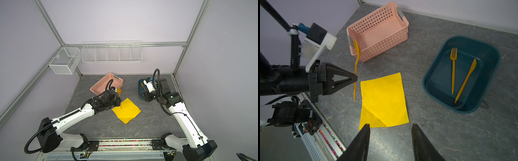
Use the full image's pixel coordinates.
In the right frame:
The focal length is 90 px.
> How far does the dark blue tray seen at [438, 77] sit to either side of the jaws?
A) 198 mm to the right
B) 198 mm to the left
A)
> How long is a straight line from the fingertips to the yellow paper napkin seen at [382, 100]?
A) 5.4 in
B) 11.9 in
B)
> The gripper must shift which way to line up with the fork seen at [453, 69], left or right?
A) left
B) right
B)
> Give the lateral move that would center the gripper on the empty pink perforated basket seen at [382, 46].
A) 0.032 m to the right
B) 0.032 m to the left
B)
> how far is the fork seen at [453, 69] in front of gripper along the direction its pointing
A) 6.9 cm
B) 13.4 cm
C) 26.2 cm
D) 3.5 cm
C)
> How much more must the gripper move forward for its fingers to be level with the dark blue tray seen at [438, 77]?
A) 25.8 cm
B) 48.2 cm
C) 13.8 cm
A)
